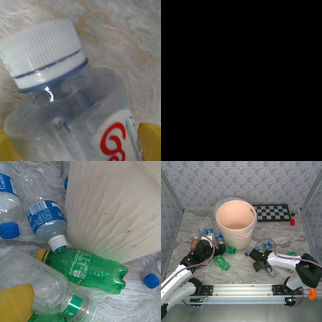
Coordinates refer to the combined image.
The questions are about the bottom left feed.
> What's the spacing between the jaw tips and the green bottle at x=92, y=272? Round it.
12 centimetres
